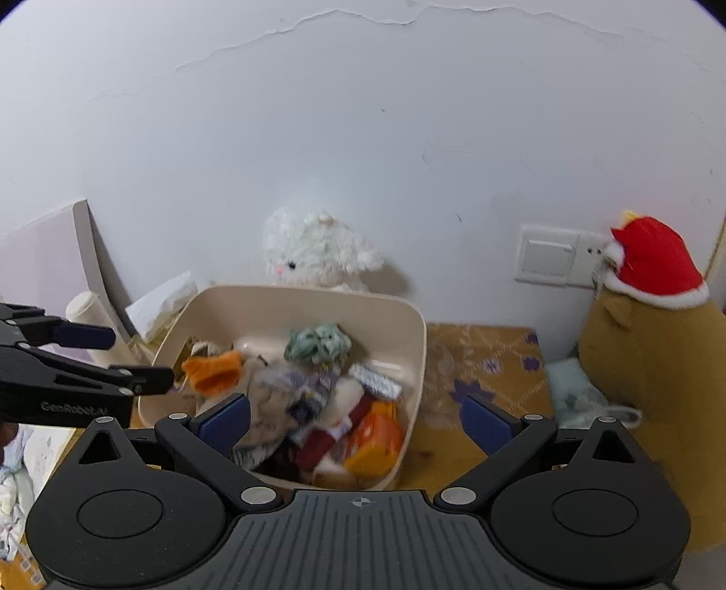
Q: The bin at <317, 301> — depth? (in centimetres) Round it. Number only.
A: 38
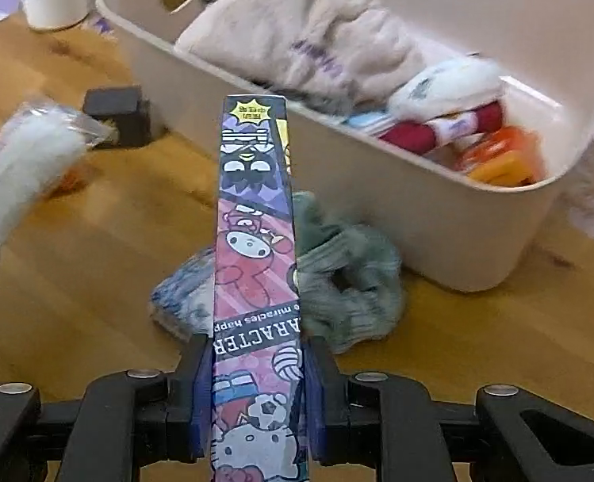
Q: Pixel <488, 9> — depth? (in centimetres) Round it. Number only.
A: 38
